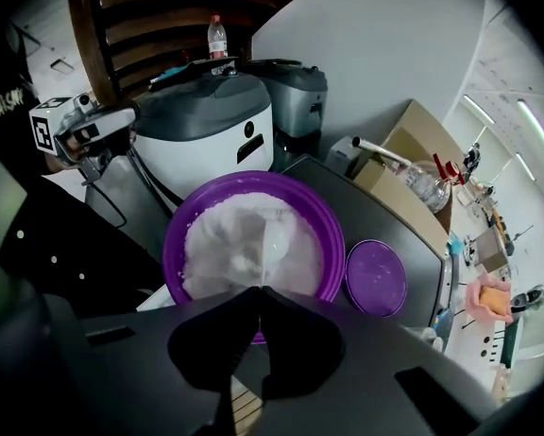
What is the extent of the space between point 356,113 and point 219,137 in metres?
1.125

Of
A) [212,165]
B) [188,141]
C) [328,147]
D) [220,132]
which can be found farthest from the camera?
[328,147]

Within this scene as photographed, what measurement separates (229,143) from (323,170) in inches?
11.77

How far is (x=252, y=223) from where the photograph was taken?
0.153 metres

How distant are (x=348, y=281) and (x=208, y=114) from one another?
1.589ft

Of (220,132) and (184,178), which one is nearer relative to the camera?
(220,132)

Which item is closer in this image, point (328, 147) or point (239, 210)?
point (239, 210)

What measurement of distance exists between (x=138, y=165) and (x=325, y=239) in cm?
67.7

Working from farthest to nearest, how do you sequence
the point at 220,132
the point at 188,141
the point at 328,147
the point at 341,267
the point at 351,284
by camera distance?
the point at 328,147
the point at 220,132
the point at 188,141
the point at 351,284
the point at 341,267

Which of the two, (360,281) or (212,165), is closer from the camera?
(360,281)

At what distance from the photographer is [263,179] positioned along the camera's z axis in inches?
6.56

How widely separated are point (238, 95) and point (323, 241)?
16.66 inches

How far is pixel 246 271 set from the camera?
0.431ft

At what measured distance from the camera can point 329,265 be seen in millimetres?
139

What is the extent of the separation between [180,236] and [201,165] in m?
0.303

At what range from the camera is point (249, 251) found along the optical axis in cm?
13.8

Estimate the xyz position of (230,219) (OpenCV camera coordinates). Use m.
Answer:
(-0.046, 0.002, 0.155)

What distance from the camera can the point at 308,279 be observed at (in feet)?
0.459

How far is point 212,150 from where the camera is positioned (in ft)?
1.157

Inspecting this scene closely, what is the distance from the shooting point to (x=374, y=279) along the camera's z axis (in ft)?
0.826

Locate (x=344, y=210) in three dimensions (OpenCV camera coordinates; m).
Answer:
(0.191, -0.020, 0.359)

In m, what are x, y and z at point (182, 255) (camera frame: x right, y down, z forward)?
(-0.099, 0.042, 0.139)

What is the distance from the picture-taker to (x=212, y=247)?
0.475 ft
